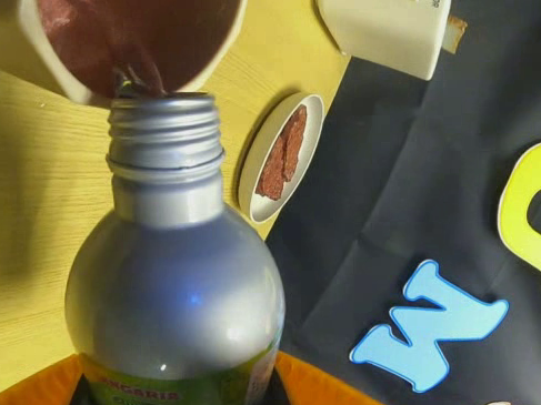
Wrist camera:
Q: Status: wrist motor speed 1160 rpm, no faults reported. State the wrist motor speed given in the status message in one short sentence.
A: The wrist motor speed is 1160 rpm.
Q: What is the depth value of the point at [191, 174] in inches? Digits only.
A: 3.2
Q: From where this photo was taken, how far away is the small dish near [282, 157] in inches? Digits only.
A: 21.8
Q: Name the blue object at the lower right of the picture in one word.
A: letter
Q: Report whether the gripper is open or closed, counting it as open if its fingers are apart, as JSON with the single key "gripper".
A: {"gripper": "open"}
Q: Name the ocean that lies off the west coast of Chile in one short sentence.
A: The Pacific Ocean lies off the west coast of Chile.
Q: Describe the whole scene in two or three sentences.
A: A silver bottle stands in the foreground between orange gripper fingers, with a tilted cream cup pouring clear liquid into its mouth. Behind it, a light wood surface meets a black covering, and an oval dish holds reddish-brown strips. A blue letter and a yellow rounded shape lie on the black area to the right.
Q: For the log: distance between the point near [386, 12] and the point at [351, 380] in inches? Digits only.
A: 34.0
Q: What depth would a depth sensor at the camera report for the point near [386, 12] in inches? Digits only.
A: 16.5
